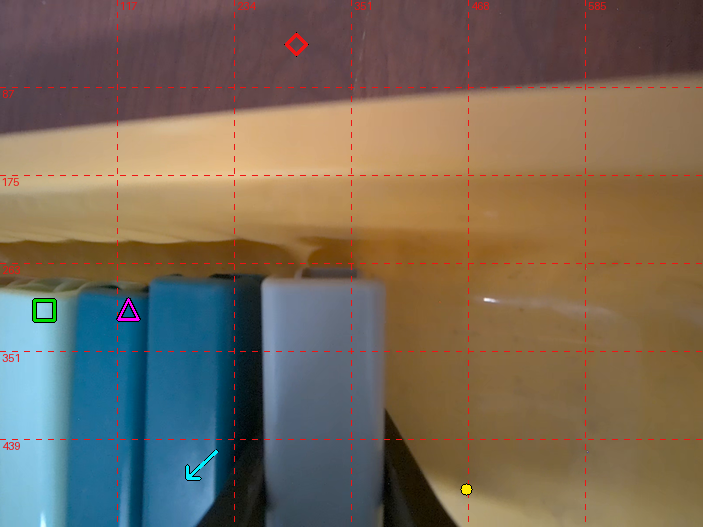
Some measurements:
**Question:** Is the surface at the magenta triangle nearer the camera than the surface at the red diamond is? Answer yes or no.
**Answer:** yes

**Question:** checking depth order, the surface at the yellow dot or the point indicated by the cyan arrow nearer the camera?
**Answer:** the point indicated by the cyan arrow

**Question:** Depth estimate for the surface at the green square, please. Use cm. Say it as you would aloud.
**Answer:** eight centimetres

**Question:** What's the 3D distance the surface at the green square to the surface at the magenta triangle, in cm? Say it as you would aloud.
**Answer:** three centimetres

